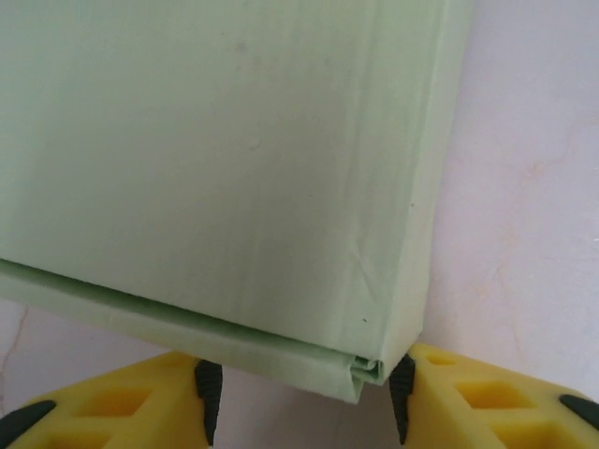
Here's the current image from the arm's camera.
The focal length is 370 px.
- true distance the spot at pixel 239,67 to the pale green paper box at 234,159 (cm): 1.8
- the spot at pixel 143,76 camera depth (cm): 7.7
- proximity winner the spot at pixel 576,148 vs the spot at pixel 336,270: spot at pixel 336,270
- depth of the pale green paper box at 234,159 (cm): 6.8
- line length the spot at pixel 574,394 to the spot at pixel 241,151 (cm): 7.3
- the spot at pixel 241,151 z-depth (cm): 6.8
